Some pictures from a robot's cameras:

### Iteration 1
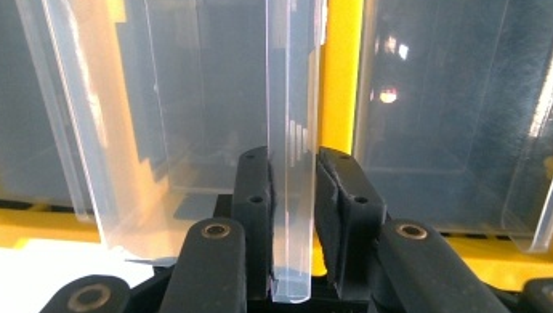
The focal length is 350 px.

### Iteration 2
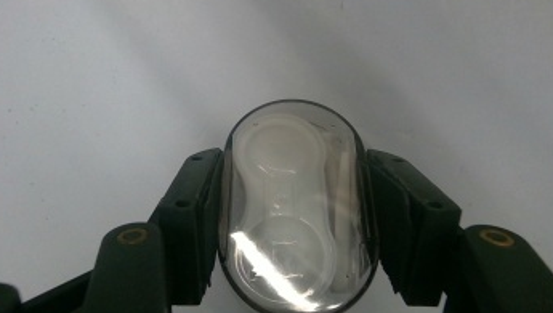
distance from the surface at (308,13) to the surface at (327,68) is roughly 2.4 centimetres
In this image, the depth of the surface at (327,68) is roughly 13.9 centimetres.
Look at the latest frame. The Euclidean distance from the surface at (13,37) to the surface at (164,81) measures 6.6 centimetres.
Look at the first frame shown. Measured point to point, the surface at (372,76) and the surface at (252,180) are 7.5 centimetres apart.
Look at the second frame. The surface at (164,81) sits 13.7 centimetres from the camera.
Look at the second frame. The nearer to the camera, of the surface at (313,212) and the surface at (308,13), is the surface at (313,212).
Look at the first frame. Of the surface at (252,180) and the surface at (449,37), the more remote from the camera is the surface at (449,37).
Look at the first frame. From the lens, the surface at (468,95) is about 13.5 centimetres away.
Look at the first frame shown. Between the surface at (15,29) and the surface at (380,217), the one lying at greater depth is the surface at (15,29).
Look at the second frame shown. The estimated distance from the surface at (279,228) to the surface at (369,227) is 2.3 centimetres.
